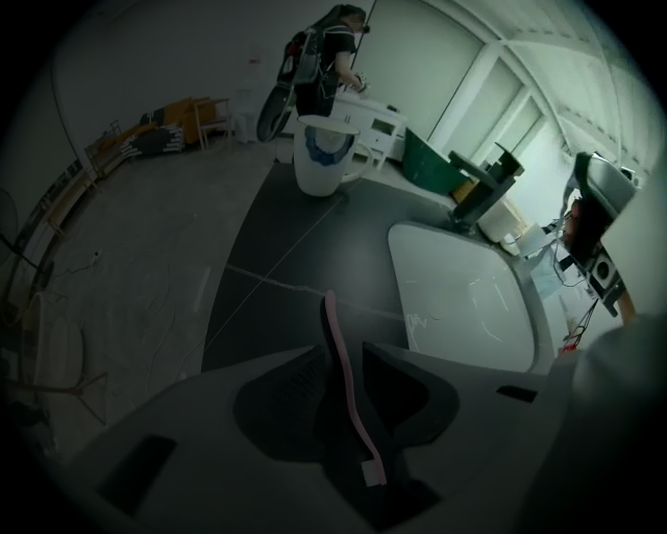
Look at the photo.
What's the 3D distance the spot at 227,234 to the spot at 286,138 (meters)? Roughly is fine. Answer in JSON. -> {"answer_m": 2.0}
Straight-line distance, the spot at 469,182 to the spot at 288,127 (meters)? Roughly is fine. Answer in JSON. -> {"answer_m": 2.9}
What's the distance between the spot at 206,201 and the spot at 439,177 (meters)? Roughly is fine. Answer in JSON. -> {"answer_m": 2.9}
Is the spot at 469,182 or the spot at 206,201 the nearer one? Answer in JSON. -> {"answer": "spot at 206,201"}
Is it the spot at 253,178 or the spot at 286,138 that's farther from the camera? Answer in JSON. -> {"answer": "spot at 286,138"}
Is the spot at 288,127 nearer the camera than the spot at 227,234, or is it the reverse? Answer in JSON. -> {"answer": "spot at 227,234"}
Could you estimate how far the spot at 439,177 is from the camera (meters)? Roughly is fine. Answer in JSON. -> {"answer_m": 1.9}
